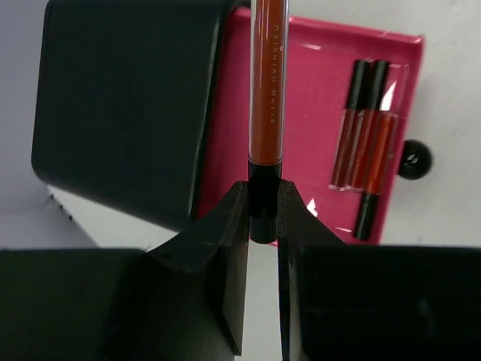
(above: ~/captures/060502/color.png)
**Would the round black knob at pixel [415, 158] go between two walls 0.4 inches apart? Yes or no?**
no

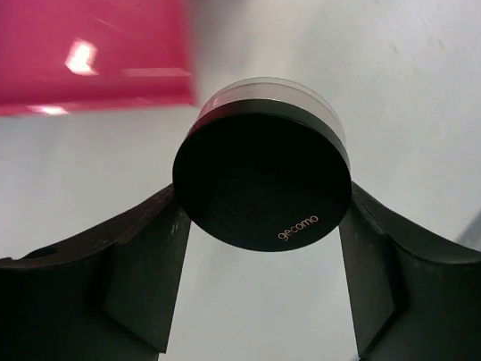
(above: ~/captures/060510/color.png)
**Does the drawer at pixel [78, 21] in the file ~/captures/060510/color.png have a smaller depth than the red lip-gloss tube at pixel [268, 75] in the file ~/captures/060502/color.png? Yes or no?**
no

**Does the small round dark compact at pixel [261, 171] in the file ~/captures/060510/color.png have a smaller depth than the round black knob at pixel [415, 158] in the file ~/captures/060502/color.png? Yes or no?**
yes

